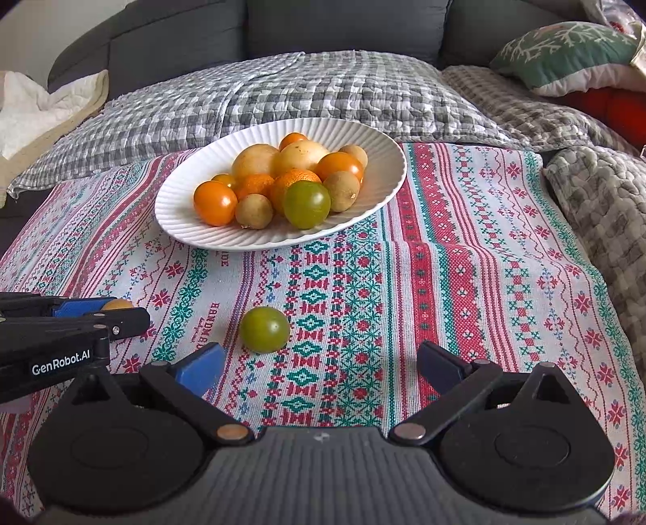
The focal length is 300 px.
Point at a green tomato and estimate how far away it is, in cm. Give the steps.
Position in the image: (265, 329)
Edges: (239, 329), (290, 329)
Apparent size = 290 - 239 = 51 px
Physical size ≈ 2.9 cm
Distance = focal length · physical size / apparent size = 300 · 2.9 / 51 = 17.1 cm
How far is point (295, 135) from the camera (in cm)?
25.7
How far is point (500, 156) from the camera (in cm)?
25.5
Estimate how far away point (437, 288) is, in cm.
18.2
